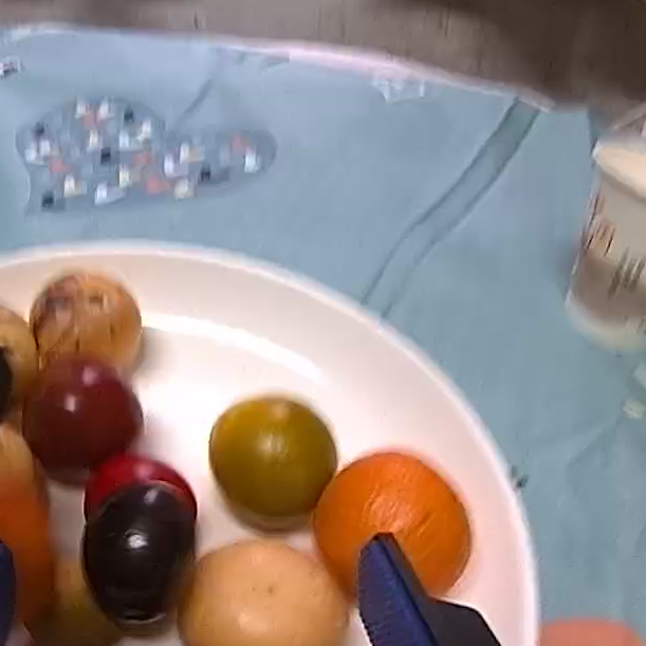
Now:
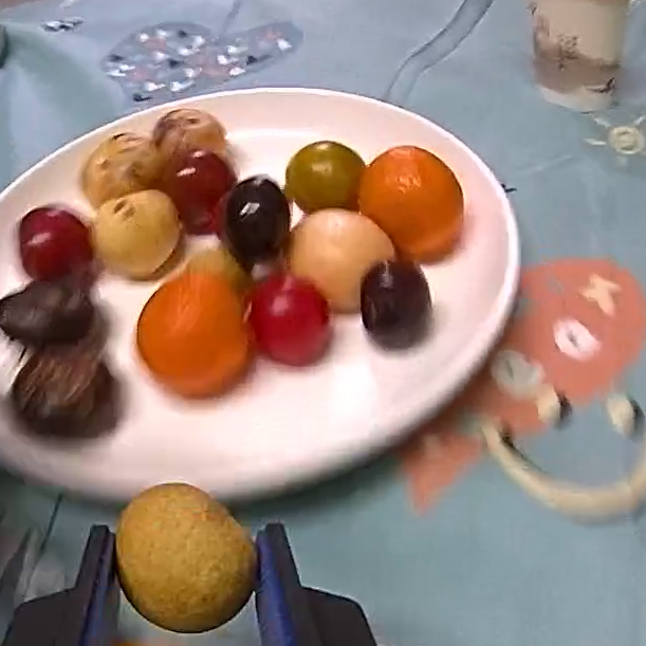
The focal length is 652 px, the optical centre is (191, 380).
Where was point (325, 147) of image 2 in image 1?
[280, 411]
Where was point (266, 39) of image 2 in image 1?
[231, 150]
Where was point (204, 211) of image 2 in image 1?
[81, 466]
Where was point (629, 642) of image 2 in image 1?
out of view
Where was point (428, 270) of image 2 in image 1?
hidden
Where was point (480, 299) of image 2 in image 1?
out of view
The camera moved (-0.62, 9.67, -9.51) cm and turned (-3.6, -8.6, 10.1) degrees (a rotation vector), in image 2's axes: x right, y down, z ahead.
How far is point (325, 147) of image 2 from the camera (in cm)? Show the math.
Same point in image 1: (280, 411)
Lens distortion: too large to triangulate
Depth ≈ 27.7 cm
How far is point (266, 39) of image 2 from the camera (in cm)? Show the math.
Same point in image 1: (231, 150)
Lens distortion: too large to triangulate
Depth ≈ 46.3 cm
